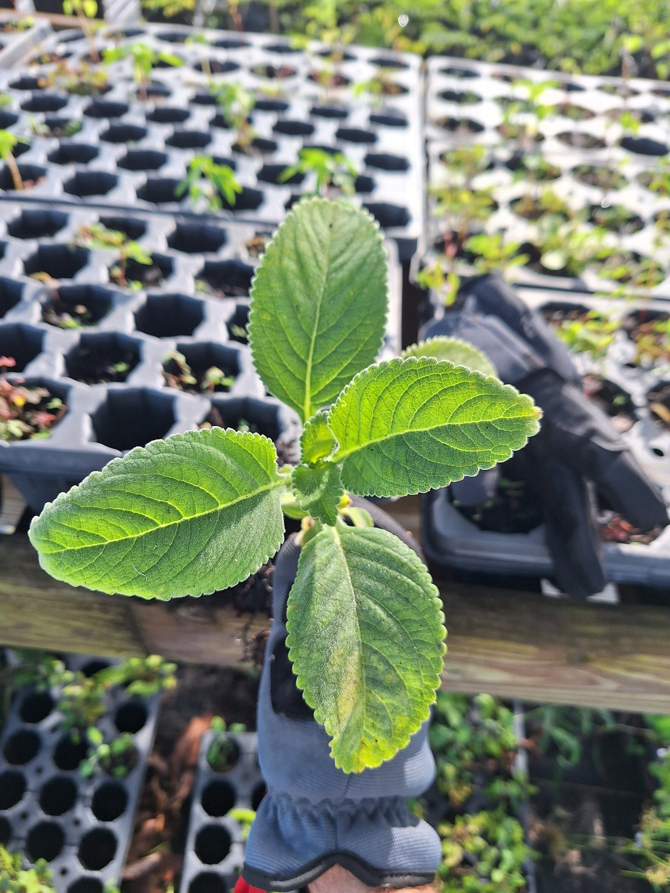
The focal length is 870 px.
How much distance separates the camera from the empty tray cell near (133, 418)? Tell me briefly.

Close to 523 millimetres.

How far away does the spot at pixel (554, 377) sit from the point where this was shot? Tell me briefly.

It's about 458 millimetres away.

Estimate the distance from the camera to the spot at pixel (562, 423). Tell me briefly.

Approximately 441 millimetres.

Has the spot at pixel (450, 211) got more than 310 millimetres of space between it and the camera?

yes

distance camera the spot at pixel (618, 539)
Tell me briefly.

Approximately 468 millimetres.

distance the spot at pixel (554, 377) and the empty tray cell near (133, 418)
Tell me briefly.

It's about 245 millimetres.

